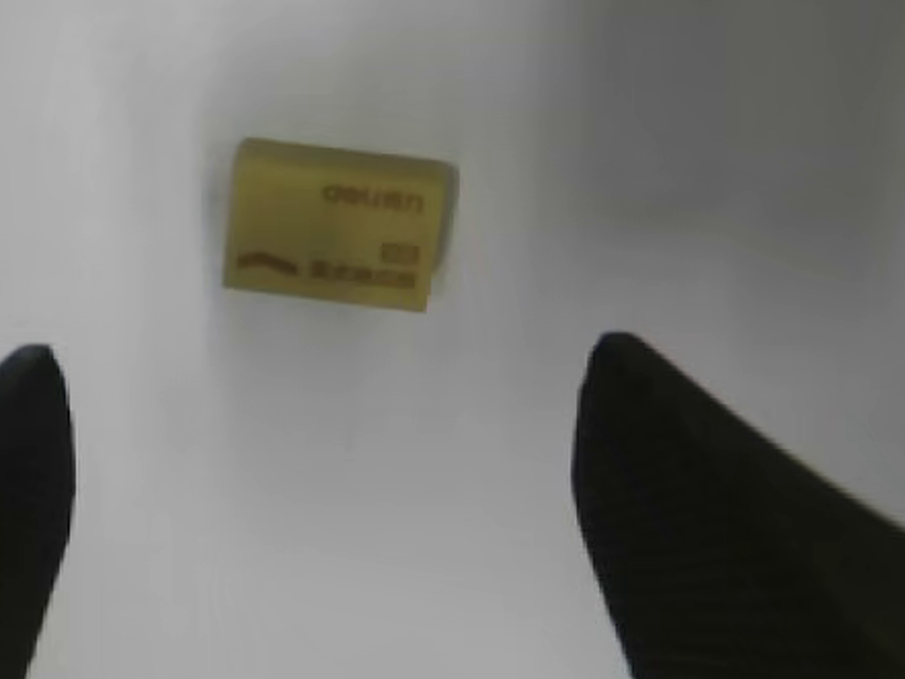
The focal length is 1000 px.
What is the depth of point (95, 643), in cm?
18.9
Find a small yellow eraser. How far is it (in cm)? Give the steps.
Pixel: (329, 224)
Opposite edges: (230, 211), (440, 238)
Apparent size = sqrt((440 - 230)**2 + (238 - 211)**2) = 212 px
Physical size ~ 3.1 cm
Depth = focal length * physical size / apparent size = 1000 * 3.1 / 212 = 14.6 cm
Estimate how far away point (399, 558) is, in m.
0.178
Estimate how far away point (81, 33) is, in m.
0.150
